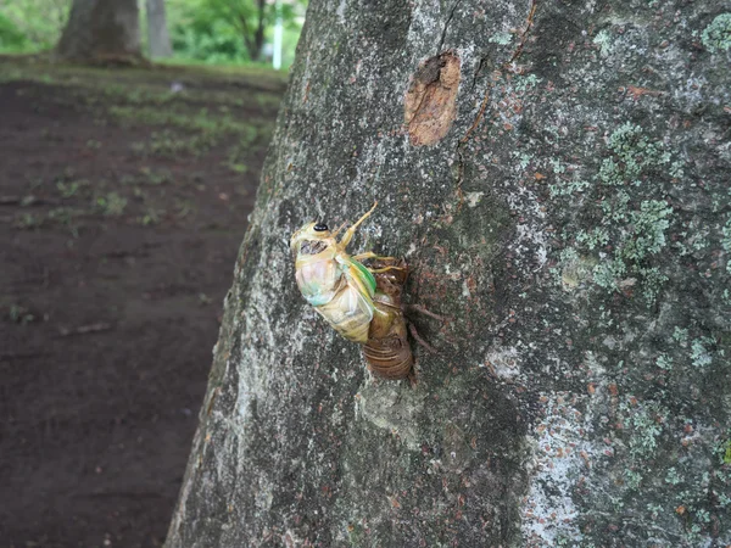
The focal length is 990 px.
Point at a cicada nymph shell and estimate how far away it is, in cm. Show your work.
Pixel: (389, 324)
Edge pixels: (389, 259), (389, 379)
Apparent size = 379 - 259 = 120 px
Actual size ≈ 3.0 cm
Distance = focal length × actual size / apparent size = 990 × 3.0 / 120 = 24.8 cm
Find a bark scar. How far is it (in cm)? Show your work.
Pixel: (433, 99)
Edge pixels: (419, 145), (446, 51)
Apparent size = √((446 - 419)² + (145 - 51)²) = 98 px
Actual size ≈ 2.4 cm
Distance = focal length × actual size / apparent size = 990 × 2.4 / 98 = 24.2 cm
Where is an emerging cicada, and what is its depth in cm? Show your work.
Pixel: (357, 296)
Edge pixels: (305, 225), (412, 380)
Apparent size = √((412 - 305)² + (380 - 225)²) = 188 px
Actual size ≈ 4.7 cm
Distance = focal length × actual size / apparent size = 990 × 4.7 / 188 = 24.8 cm
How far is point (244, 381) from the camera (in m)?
0.302
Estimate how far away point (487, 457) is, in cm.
23.8
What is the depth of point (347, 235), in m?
0.260
